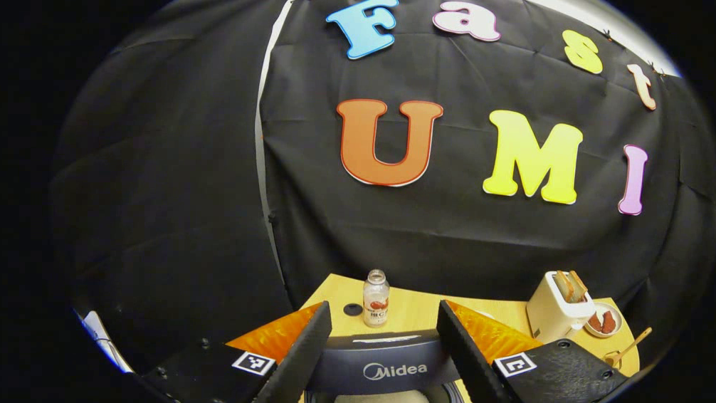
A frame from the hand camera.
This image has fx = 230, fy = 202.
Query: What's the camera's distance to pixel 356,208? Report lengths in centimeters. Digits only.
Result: 72.1
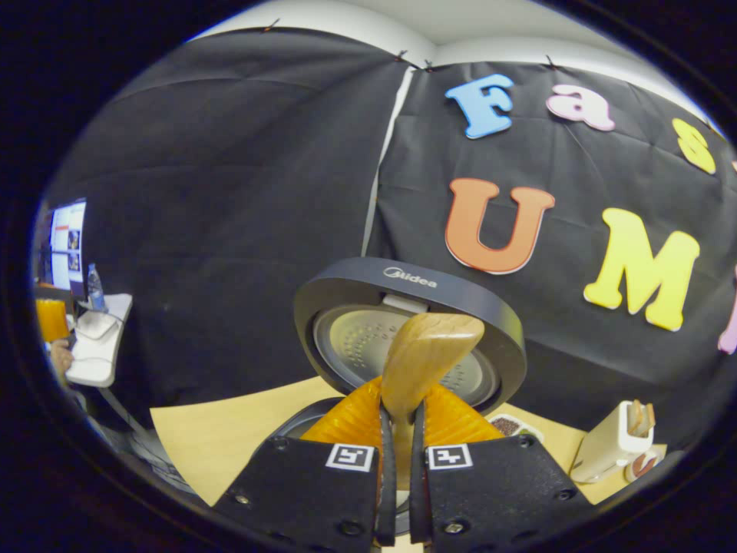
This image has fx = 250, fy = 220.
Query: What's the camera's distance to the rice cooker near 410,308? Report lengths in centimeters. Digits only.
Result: 15.0
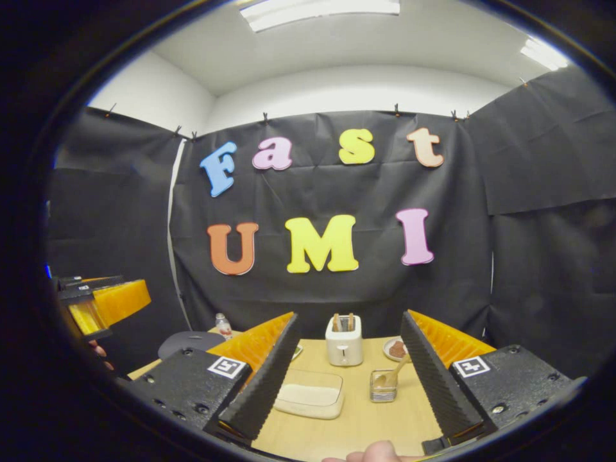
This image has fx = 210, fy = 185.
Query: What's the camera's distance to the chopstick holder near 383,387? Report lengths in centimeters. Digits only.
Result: 37.5
